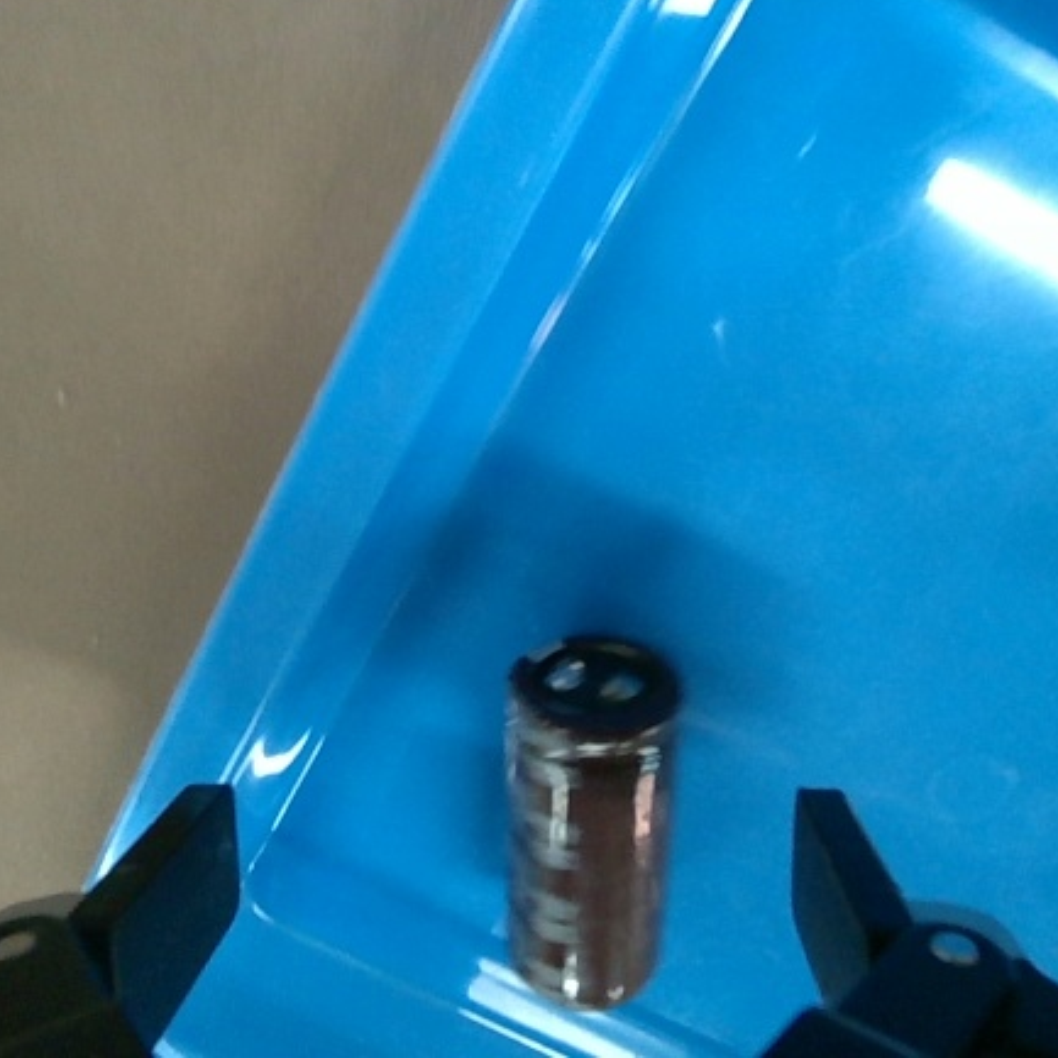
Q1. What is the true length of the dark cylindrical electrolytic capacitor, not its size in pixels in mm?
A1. 67

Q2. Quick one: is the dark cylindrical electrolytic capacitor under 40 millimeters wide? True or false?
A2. true

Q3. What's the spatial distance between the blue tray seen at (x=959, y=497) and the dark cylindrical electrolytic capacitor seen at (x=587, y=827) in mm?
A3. 83

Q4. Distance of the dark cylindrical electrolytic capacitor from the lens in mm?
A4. 158

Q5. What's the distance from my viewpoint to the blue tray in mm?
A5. 156

